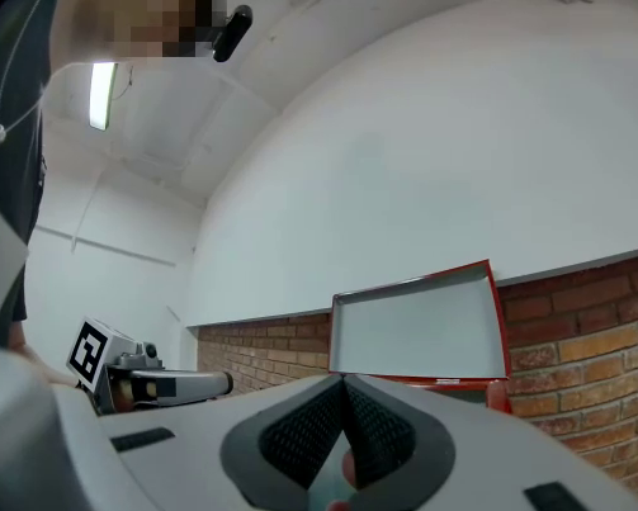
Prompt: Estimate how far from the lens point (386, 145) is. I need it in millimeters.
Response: Measured from the camera, point (386, 145) is 554 millimeters away.

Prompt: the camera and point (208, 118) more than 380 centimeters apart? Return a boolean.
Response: False

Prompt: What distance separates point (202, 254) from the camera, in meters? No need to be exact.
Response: In camera coordinates, point (202, 254) has a depth of 1.90 meters.

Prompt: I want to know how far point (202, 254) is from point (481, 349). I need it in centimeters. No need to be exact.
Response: Point (202, 254) and point (481, 349) sit about 225 centimeters from each other.

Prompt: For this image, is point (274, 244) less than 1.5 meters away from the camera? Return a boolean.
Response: True

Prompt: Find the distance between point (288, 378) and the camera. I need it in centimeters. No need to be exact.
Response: The distance between the lens and point (288, 378) is 76 centimeters.

